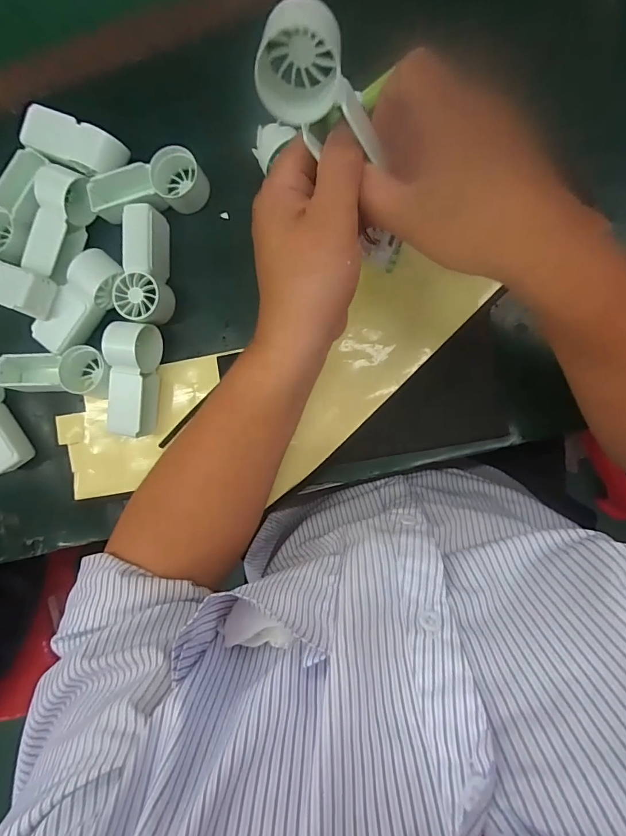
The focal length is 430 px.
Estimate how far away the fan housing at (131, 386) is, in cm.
35.3
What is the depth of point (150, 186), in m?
0.339
